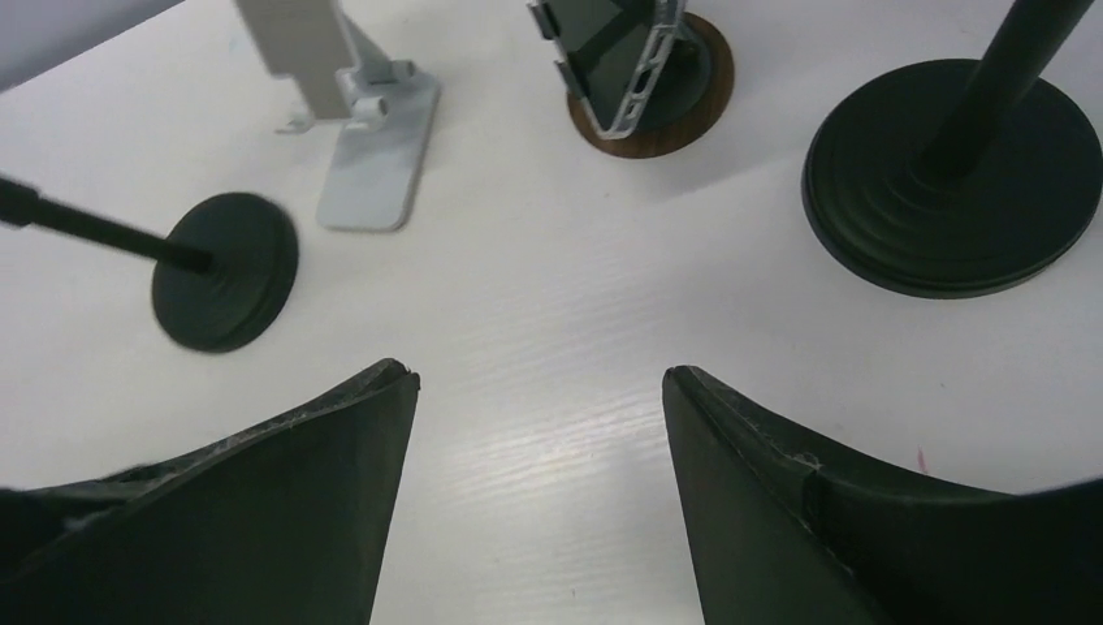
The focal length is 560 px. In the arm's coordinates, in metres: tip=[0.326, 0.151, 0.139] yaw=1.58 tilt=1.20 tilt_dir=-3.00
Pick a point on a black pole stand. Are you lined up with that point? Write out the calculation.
Black pole stand: at (956, 182)
Going straight down, the gripper lands at: (632, 427)
Gap right in the image ≈ 0.149 m
Gap up in the image ≈ 0.098 m
Image right, in the arm's axes = (cos(yaw), sin(yaw)) = (cos(1.58), sin(1.58)) = (-0.009, 1.000)
Image up, in the arm's axes = (-sin(yaw), cos(yaw)) = (-1.000, -0.009)
Move = gap right × image right + gap up × image up = 0.149 × (-0.009, 1.000) + 0.098 × (-1.000, -0.009) = (-0.099, 0.148) m
Target = tip + move = (0.326, 0.151) + (-0.099, 0.148) = (0.227, 0.299) m
Length of the move = √((-0.099)² + 0.148²) = 0.178 m
Lined up (within 0.02 m)? 0.178 ≥ 0.02, so no
